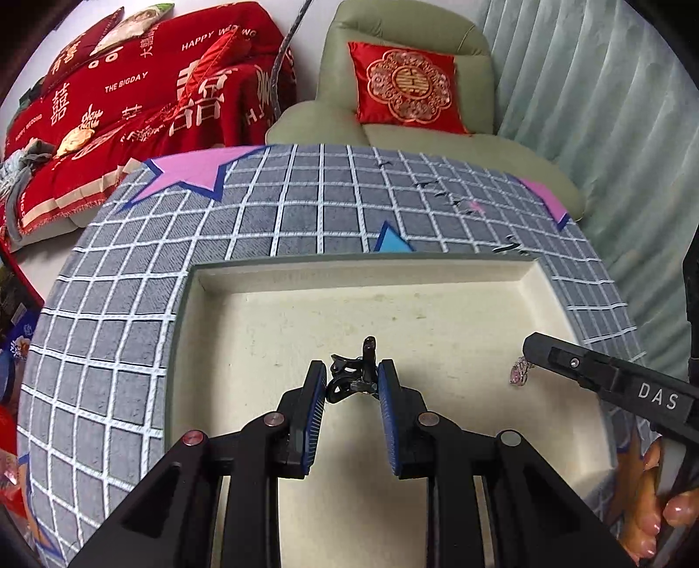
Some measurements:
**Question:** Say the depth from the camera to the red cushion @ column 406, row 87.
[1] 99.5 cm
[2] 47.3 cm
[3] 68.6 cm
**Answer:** 3

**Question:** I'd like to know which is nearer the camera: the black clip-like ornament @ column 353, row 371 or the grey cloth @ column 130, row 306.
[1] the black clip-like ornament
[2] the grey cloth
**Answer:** 1

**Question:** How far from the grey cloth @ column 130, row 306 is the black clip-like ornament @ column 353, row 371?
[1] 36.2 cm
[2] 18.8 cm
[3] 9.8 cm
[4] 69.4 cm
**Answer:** 2

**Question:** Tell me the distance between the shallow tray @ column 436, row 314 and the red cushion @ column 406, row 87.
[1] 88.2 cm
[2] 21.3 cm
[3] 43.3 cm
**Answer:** 1

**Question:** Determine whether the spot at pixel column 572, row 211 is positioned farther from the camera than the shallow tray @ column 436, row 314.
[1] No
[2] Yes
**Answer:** 2

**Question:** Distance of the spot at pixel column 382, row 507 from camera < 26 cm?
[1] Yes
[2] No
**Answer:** 1

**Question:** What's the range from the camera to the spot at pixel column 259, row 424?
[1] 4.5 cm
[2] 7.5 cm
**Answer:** 2

